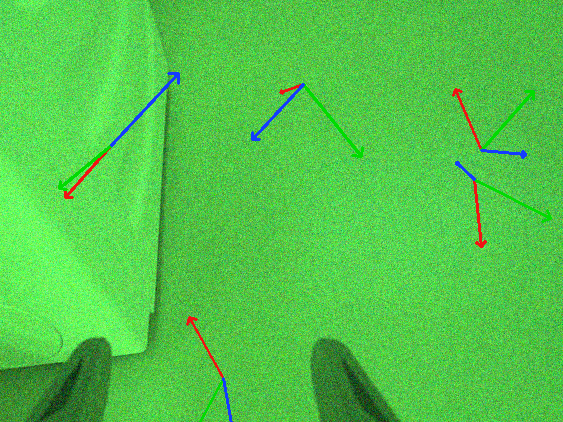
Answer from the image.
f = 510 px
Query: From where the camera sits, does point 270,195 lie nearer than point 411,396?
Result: No.
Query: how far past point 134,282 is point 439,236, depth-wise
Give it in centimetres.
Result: 6.4 cm.
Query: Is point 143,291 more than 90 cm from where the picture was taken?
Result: No.
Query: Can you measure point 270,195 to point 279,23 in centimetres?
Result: 29.3 cm.
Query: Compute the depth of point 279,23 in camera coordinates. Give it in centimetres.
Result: 69.0 cm.
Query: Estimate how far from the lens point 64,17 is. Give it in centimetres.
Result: 32.5 cm.
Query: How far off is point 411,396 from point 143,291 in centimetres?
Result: 21.5 cm.
